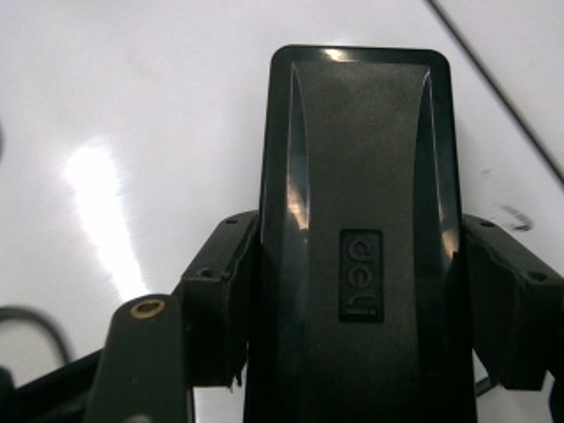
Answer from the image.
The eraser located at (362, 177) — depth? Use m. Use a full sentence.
From where the picture was taken, the eraser located at (362, 177) is about 0.082 meters away.
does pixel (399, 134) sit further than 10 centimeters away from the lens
No.
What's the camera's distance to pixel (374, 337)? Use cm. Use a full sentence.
From where the picture was taken, pixel (374, 337) is about 7.1 centimeters away.
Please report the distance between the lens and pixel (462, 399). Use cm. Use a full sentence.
The range from the camera to pixel (462, 399) is 6.8 centimeters.
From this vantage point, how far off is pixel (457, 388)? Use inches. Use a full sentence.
The depth of pixel (457, 388) is 2.7 inches.
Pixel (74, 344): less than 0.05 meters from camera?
No.
